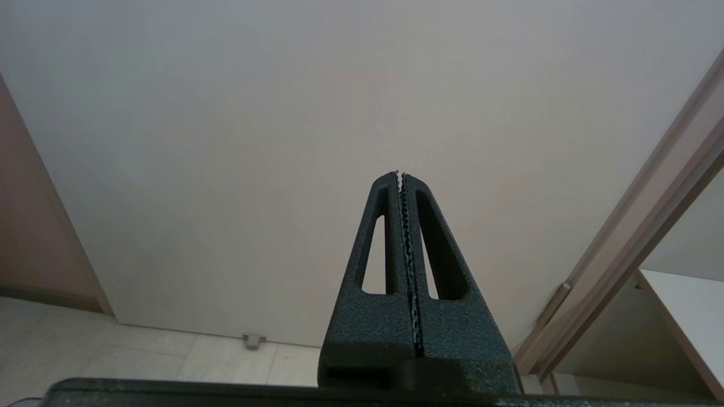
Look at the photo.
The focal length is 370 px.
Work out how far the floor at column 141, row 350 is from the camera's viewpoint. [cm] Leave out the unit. 82.1
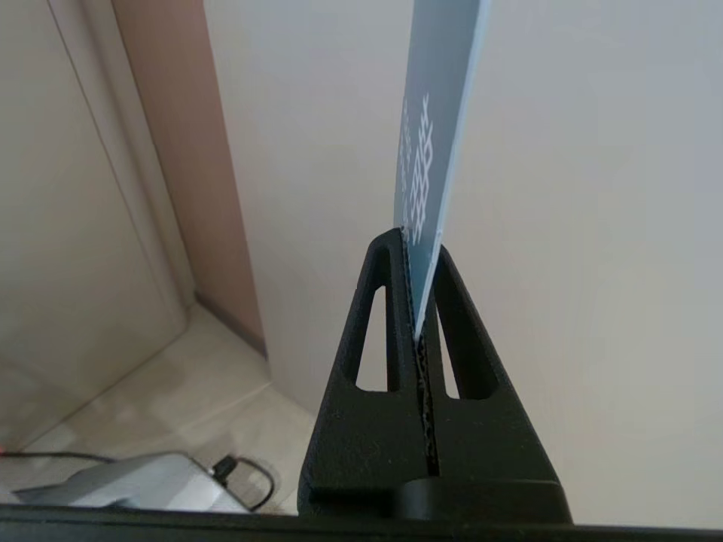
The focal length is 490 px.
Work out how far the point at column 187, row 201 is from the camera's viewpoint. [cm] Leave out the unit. 94.1
